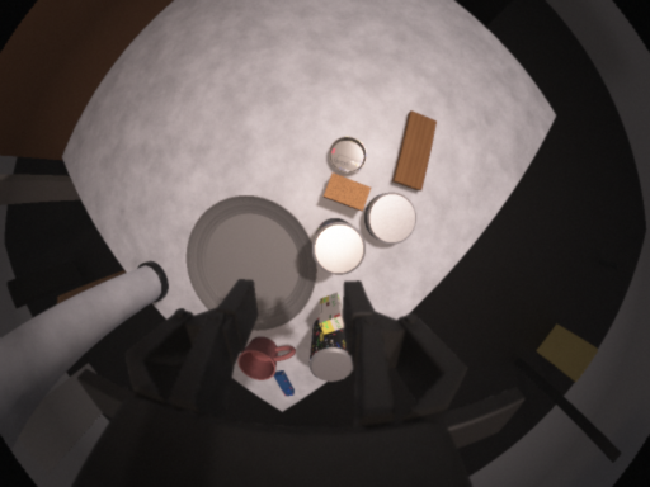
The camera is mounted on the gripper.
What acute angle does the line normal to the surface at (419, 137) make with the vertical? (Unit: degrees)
0 deg
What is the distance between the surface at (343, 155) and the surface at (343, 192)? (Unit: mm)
77 mm
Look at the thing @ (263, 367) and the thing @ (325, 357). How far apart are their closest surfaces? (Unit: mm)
38 mm
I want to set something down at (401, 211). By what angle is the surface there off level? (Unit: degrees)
0 deg
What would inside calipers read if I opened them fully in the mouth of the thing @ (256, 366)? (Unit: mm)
67 mm
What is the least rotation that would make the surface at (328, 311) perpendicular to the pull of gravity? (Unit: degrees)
90 deg
